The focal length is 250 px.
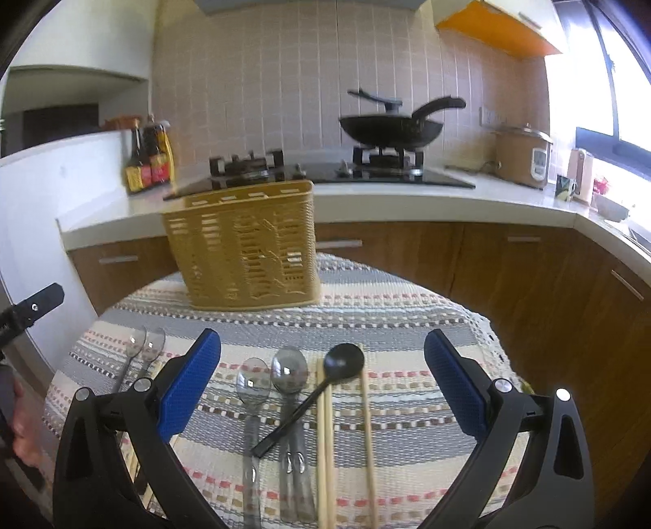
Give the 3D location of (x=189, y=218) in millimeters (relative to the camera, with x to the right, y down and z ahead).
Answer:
(-154, -52, 251)

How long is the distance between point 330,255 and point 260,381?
25.8 centimetres

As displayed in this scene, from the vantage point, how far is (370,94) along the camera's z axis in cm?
55.9

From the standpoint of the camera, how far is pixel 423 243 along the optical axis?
48.8cm

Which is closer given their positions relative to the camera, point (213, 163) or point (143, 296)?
point (143, 296)

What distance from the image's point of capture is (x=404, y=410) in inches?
7.68

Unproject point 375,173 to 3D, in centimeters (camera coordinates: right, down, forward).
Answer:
(11.4, -20.6, 53.4)

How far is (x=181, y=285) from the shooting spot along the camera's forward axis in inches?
15.34

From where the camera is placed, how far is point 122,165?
63.5 cm

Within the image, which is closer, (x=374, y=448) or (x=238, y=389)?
(x=374, y=448)

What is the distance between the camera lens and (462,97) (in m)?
0.795

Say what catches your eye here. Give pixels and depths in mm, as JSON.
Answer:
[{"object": "yellow slotted utensil basket", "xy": [248, 244], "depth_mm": 275}, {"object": "black wok", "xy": [391, 130], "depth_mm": 557}, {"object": "white counter", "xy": [407, 200], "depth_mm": 418}, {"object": "striped cloth", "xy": [407, 309], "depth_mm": 309}, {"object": "black spoon", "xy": [338, 366], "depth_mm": 234}, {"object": "rice cooker", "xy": [523, 157], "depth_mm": 679}]

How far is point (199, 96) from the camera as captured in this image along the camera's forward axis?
75.0 cm

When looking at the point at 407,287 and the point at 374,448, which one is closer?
the point at 374,448

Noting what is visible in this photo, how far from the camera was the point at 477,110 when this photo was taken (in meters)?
0.821

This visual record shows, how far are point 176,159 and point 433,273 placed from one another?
1059mm

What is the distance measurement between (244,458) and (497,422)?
20.6cm

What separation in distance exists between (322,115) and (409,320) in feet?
2.818
